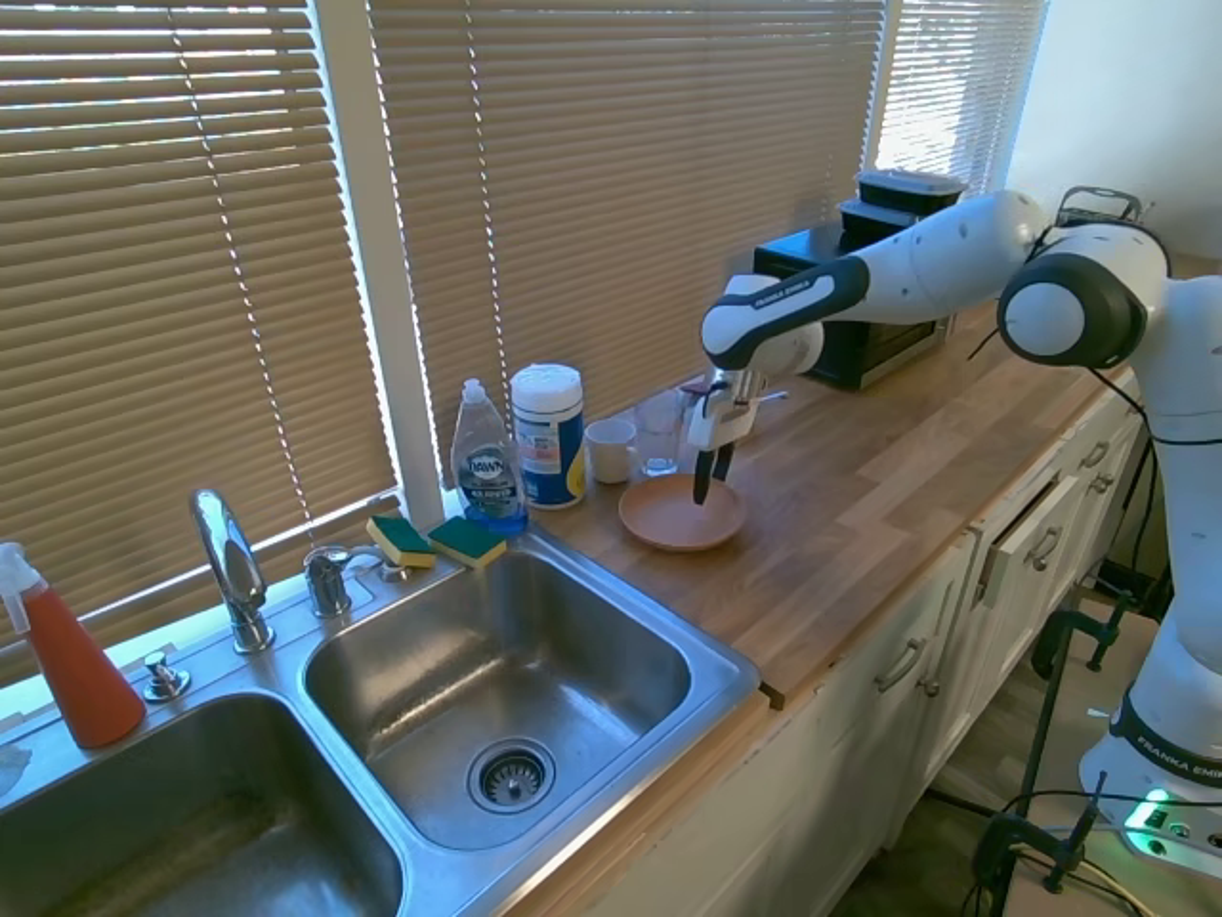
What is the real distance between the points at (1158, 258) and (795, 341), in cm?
40.2
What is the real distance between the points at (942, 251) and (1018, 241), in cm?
7.2
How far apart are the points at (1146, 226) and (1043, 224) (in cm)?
10.1
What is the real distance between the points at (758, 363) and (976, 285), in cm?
28.7
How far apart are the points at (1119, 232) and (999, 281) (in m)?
0.108
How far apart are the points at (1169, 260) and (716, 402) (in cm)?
53.3
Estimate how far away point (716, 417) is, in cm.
109.1
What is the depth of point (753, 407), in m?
1.232
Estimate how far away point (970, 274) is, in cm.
79.0
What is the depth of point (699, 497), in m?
1.171
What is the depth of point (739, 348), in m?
0.976
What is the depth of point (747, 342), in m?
0.967
